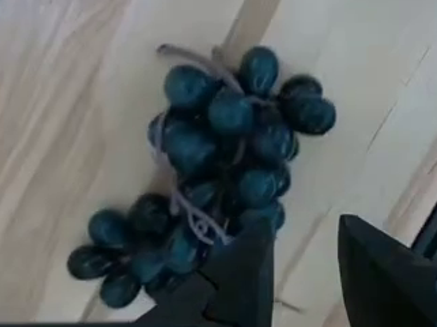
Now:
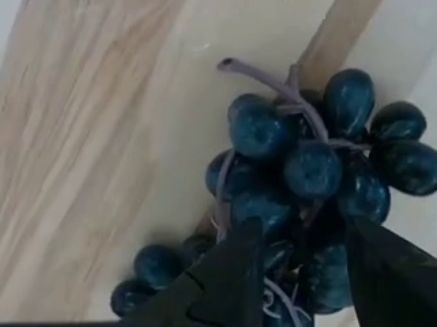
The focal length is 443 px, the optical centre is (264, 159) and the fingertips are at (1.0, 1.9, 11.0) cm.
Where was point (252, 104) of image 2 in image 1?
[182, 68]
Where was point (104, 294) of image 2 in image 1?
[62, 258]
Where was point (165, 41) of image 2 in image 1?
[113, 34]
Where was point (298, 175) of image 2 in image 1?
[219, 115]
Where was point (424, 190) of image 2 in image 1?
[320, 129]
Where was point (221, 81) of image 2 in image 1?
[158, 62]
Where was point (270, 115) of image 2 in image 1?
[196, 74]
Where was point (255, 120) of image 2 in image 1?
[184, 77]
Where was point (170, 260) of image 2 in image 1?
[122, 219]
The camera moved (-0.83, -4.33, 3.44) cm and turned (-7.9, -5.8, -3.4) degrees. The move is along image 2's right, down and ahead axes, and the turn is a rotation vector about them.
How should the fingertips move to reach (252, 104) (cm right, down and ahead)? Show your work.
In image 1: (182, 68)
Lens distortion: small
Without the rotation = (182, 68) rotated by (7.9, 5.8, 3.4) degrees = (233, 0)
Parallax in y = 0 − 104 = -104 px
Pixels from centre = 0 − 159 = -159 px
Depth = (focal length × move down − pixels from centre × move ahead) / parallax = (443 × (-4.33) − (-159) × 3.44) / (-104) = (-1918.19 − (-546.96)) / (-104) = -1371.23 / (-104) = 13.2 cm
Right of the camera = (x − centre x) × depth / focal length = (252 − 264) × 13.2 / 443 = -0.4 cm
Down from the camera = (y − centre y) × depth / focal length = (104 − 159) × 13.2 / 443 = -1.6 cm
Offset = (right, down, depth) − fingertips = (-0.4, -1.6, 13.2) − (1.0, 1.9, 11.0) = (-1.4, -3.5, 2.2) cm
Would closing now pinch that exact spot? no
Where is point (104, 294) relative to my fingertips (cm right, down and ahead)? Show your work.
In image 1: (62, 258)
Lens distortion: small
Without the rotation = (62, 258) rotated by (7.9, 5.8, 3.4) degrees = (114, 183)
Parallax in y = 183 − 294 = -111 px
Pixels from centre = 183 − 159 = 24 px
Depth = (focal length × move down − pixels from centre × move ahead) / parallax = (443 × (-4.33) − 24 × 3.44) / (-111) = (-1918.19 − 82.56) / (-111) = -2000.75 / (-111) = 18.0 cm
Right of the camera = (x − centre x) × depth / focal length = (104 − 264) × 18.0 / 443 = -6.5 cm
Down from the camera = (y − centre y) × depth / focal length = (294 − 159) × 18.0 / 443 = 5.5 cm
Offset = (right, down, depth) − fingertips = (-6.5, 5.5, 18.0) − (1.0, 1.9, 11.0) = (-7.5, 3.6, 7.0) cm
Would closing now pinch that exact spot? no
